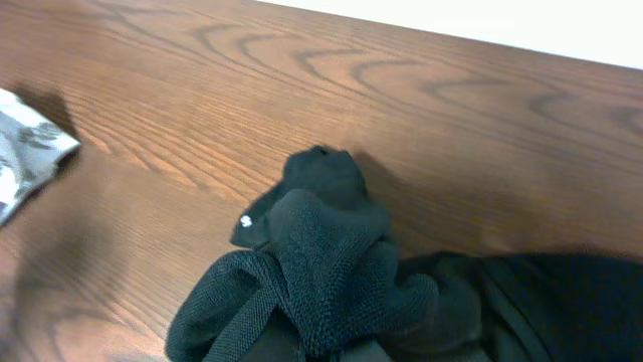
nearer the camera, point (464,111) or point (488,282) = point (488,282)
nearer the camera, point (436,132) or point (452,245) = point (452,245)
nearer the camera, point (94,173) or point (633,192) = point (633,192)
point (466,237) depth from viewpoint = 364 millimetres
